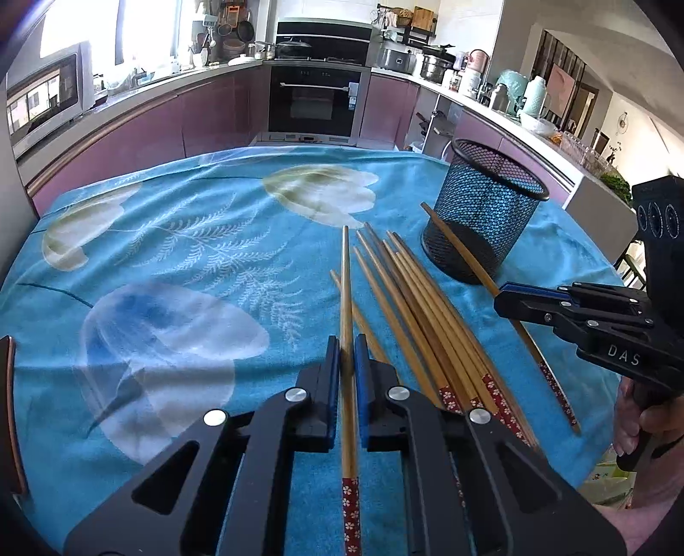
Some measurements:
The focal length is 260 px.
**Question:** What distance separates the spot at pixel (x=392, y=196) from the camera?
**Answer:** About 0.29 metres.

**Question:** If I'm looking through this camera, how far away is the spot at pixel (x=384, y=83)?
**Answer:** About 1.80 metres.

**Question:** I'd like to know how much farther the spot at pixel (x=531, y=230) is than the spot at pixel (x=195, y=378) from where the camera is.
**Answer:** About 0.18 metres.

